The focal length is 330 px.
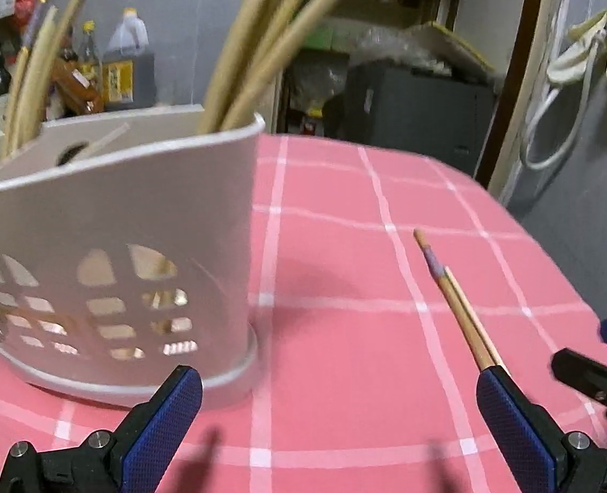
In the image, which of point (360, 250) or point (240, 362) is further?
point (360, 250)

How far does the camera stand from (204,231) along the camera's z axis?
10.0 centimetres

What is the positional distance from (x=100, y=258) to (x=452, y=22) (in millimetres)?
2076

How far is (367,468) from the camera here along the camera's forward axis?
12.6 centimetres

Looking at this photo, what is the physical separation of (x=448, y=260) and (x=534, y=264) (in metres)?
0.113

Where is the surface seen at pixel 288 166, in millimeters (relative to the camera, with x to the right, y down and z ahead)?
(-18, -91, 366)

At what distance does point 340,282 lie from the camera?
231mm

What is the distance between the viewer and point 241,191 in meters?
0.104

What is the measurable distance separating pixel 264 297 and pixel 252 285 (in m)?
0.013

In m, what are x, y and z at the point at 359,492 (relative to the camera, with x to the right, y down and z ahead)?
(0.022, 0.109, 0.116)

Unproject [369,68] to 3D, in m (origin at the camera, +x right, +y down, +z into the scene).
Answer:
(0.240, -0.709, 1.149)

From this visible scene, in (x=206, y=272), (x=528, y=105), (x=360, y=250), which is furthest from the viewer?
(x=528, y=105)

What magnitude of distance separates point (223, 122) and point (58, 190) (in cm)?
5.9

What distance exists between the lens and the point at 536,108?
690 millimetres

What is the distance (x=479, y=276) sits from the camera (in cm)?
25.7

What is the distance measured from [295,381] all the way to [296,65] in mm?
2006

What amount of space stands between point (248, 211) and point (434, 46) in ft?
4.293

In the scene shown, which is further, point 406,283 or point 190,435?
point 406,283

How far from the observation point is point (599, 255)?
22.89 inches

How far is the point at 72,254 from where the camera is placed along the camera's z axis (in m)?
0.086

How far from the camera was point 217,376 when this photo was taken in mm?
143

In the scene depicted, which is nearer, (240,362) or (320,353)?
(240,362)

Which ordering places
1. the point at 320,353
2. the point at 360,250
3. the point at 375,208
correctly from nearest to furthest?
1. the point at 320,353
2. the point at 360,250
3. the point at 375,208
